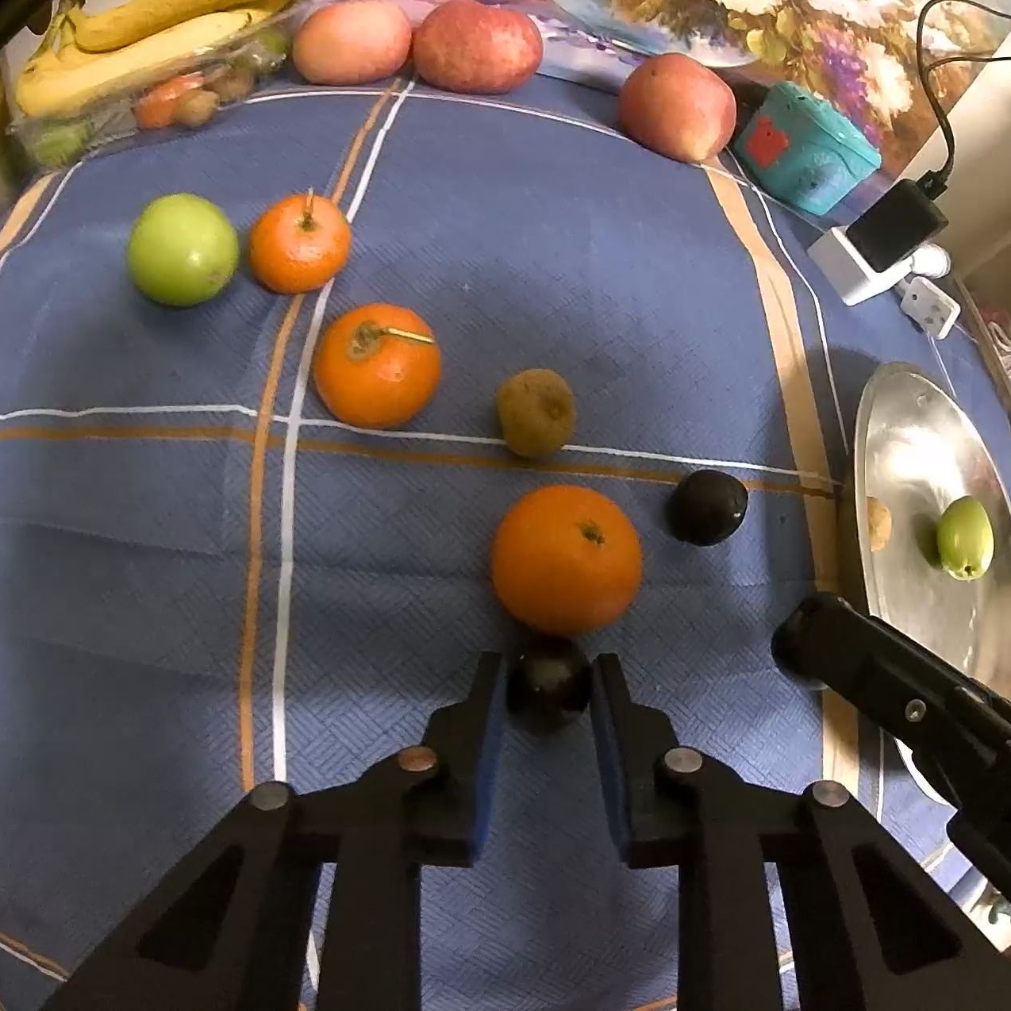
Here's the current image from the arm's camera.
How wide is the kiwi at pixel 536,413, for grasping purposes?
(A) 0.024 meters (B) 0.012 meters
(A) 0.024 meters
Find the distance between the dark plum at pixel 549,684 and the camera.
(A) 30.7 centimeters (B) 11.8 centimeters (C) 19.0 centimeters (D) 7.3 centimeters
(B) 11.8 centimeters
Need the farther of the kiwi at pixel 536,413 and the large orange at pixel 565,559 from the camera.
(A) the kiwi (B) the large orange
(A) the kiwi
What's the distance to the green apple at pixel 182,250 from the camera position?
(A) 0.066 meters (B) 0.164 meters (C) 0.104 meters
(C) 0.104 meters
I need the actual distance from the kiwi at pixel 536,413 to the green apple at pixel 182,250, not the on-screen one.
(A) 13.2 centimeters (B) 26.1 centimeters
(A) 13.2 centimeters
